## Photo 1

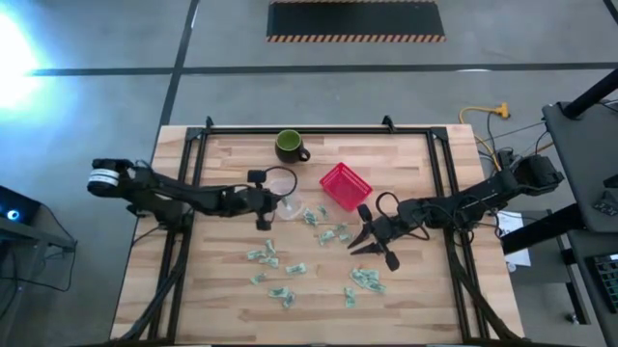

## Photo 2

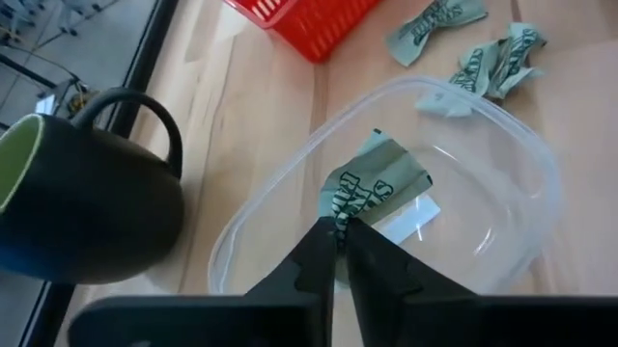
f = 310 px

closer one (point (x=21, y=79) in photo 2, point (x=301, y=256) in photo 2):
Point (x=301, y=256) in photo 2
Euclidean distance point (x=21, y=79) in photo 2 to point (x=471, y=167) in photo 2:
447.8 centimetres
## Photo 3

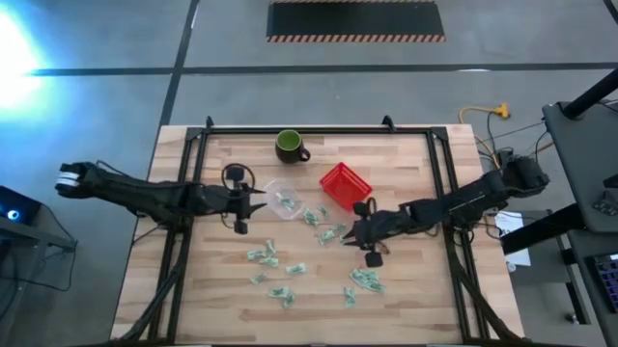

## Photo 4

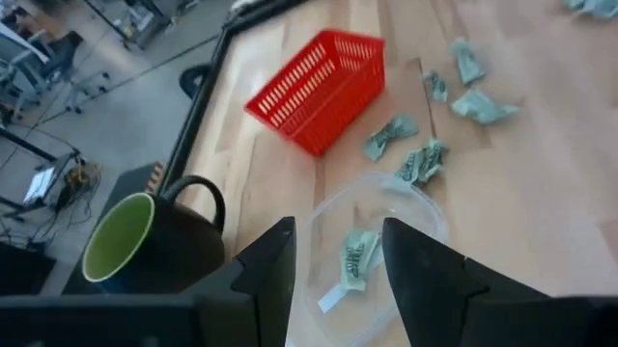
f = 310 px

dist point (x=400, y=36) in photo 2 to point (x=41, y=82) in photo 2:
359.2 centimetres
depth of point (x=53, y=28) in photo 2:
331.6 centimetres
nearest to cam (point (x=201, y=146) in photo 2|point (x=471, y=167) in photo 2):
Point (x=471, y=167) in photo 2
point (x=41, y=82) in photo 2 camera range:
273.1 centimetres
